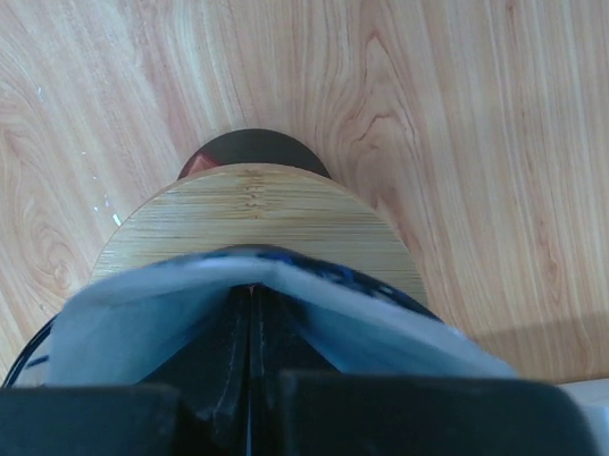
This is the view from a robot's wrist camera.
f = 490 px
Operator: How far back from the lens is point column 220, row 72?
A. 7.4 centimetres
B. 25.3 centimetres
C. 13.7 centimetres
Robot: B
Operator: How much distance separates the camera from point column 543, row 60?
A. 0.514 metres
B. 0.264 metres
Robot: B
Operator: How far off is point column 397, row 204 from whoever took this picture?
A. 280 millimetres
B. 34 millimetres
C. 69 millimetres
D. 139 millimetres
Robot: A
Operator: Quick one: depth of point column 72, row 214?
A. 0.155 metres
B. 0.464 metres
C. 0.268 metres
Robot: C
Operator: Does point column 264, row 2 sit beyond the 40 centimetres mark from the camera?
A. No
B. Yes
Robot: A
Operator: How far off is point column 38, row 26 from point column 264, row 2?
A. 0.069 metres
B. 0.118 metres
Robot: B
